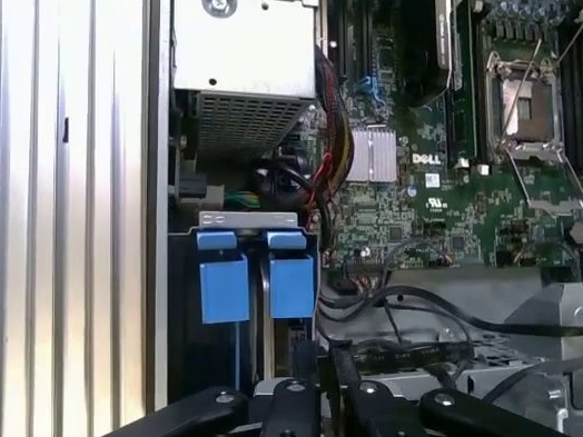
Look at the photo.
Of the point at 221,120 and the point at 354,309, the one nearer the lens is the point at 221,120.
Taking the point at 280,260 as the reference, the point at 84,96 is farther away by 14 centimetres.
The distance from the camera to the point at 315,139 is 35 centimetres.
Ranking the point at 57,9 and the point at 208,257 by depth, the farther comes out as the point at 57,9.
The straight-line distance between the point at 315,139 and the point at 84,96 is 18 centimetres.
